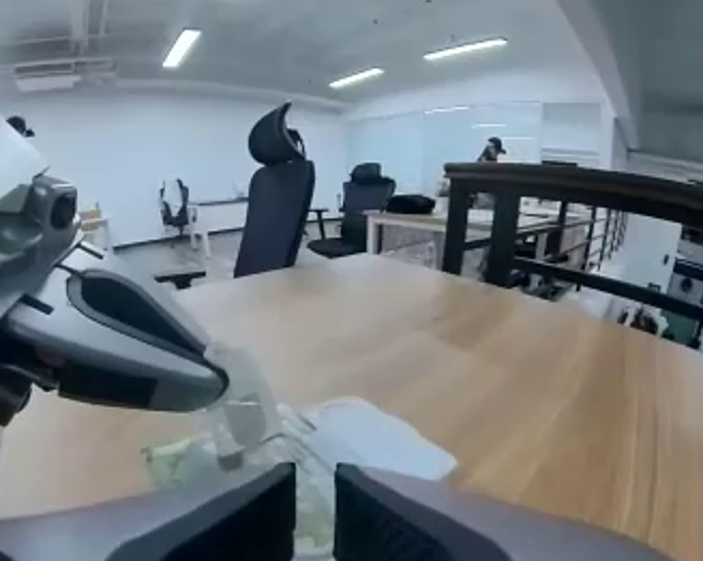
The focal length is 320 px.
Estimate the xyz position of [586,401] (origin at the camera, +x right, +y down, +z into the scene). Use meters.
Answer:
(0.252, 0.122, 0.294)

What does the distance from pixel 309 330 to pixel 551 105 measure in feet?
18.26

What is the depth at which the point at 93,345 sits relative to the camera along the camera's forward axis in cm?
10.4

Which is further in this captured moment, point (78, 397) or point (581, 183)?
point (581, 183)

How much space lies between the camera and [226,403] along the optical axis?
0.15 metres

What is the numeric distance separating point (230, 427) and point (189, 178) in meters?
6.23

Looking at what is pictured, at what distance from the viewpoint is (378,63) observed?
5358mm

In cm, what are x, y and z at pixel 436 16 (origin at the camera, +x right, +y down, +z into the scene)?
(128.8, -382.0, 400.5)

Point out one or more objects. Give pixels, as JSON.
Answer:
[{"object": "wet wipe", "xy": [316, 540]}]

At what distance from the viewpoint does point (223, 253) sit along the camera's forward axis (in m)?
4.55

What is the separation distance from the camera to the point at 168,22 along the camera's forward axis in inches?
145.29

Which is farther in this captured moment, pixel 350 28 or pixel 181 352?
pixel 350 28

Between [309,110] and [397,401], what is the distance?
665.2 centimetres

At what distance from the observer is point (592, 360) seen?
1.225 ft

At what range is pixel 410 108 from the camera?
5411mm

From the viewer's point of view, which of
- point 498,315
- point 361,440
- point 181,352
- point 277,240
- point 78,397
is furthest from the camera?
point 277,240

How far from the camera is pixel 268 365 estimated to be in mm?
351

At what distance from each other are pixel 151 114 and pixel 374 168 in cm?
450.6
